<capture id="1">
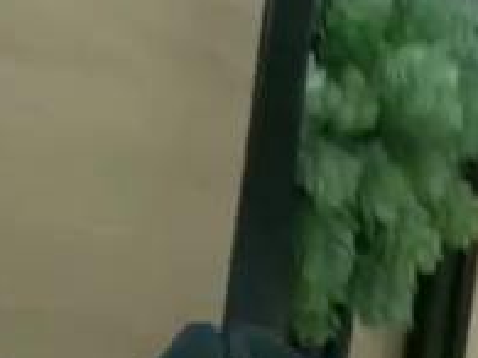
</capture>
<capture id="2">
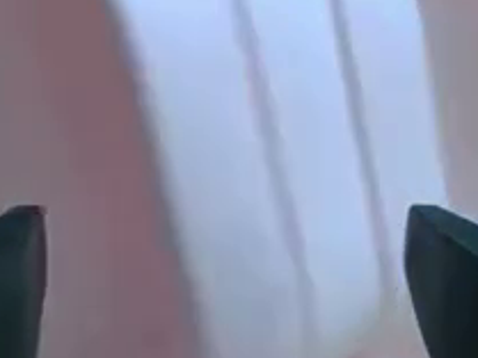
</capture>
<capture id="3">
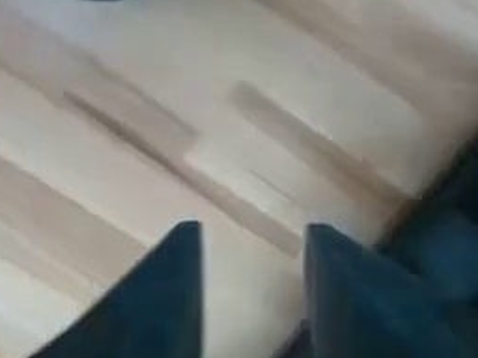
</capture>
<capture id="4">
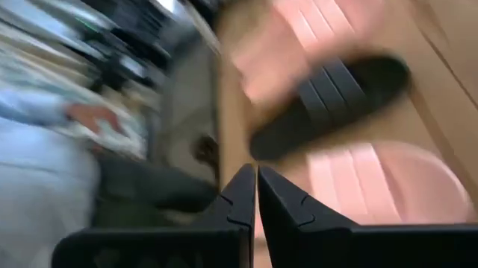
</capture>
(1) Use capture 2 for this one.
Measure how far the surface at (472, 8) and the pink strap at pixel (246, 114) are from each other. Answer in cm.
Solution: 8.3 centimetres.
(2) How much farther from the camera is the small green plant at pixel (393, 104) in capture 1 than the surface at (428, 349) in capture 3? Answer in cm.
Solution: 17.9 centimetres.
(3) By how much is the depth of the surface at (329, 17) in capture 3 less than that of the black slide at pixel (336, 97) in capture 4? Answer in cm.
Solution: 10.1 centimetres.
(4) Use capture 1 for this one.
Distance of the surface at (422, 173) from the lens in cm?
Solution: 26.6 centimetres.
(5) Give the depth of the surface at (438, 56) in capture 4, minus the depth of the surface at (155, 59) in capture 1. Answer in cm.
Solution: 6.1 centimetres.
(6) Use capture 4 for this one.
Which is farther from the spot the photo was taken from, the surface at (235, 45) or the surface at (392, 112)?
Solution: The surface at (235, 45).
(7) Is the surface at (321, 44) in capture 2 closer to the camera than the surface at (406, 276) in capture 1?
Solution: Yes.
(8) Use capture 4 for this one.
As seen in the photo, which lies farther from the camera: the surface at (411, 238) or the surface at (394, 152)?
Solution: The surface at (394, 152).
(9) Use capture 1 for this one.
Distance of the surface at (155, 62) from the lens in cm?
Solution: 21.2 centimetres.
